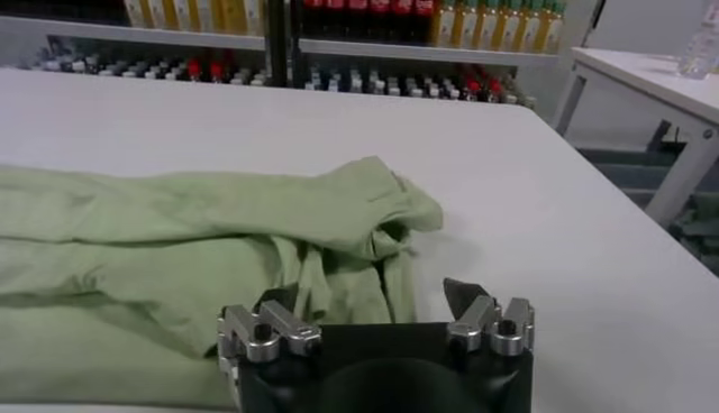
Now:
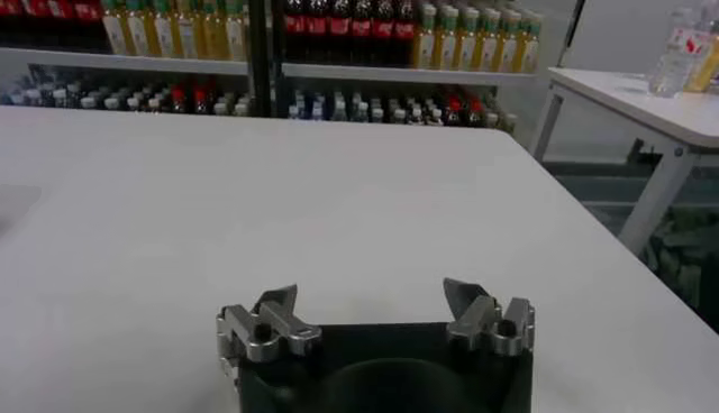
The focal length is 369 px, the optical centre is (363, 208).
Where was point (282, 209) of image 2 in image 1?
[302, 175]
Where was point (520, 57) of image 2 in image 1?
[543, 37]
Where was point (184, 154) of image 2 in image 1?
[204, 120]
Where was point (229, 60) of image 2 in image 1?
[246, 34]
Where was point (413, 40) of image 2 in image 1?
[433, 17]
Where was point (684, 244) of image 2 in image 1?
[705, 233]
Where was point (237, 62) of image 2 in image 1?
[254, 36]
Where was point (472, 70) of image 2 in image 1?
[492, 49]
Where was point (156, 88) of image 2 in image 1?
[173, 62]
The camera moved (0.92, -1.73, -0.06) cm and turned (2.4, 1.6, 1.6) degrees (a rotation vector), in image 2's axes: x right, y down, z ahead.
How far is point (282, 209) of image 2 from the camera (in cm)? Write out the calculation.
In image 1: (302, 175)
Lens distortion: small
With the camera's turn undone = (302, 175) rotated by (-2.4, -1.6, -1.6) degrees = (291, 192)
Parallax in y = 192 - 209 = -17 px
Pixels from centre = 192 - 208 = -16 px
Depth = (focal length * move down - pixels from centre * move ahead) / parallax = (369 * (-1.73) - (-16) * (-0.06)) / (-17) = (-638.37 - 0.96) / (-17) = -639.33 / (-17) = 37.6 cm
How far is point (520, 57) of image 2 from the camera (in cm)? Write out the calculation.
In image 1: (543, 37)
Lens distortion: small
With the camera's turn undone = (543, 37) rotated by (-2.4, -1.6, -1.6) degrees = (523, 53)
Parallax in y = 53 - 57 = -4 px, too small to triangulate
Depth by eye ~ 127.7 cm
